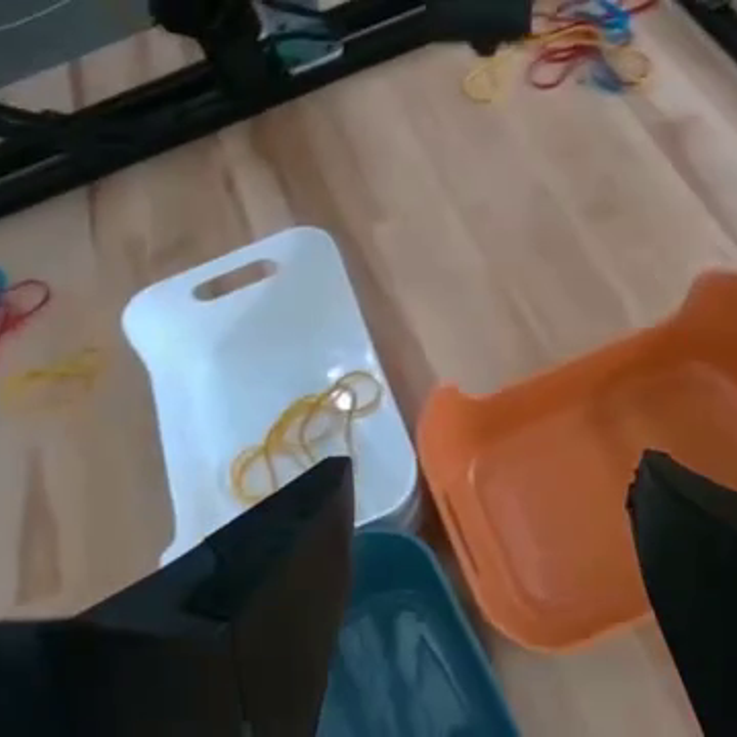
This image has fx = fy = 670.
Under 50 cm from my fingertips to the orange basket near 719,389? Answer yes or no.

Yes.

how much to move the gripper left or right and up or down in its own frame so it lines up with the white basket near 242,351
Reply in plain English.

The in-plane displacement from the gripper axis to the white basket near 242,351 amounts to 15.1 cm to the left and 9.7 cm down.

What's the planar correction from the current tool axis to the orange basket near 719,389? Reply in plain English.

Shift 15.9 cm to the right and 9.8 cm down.

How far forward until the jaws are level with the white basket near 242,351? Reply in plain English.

34.7 cm forward.

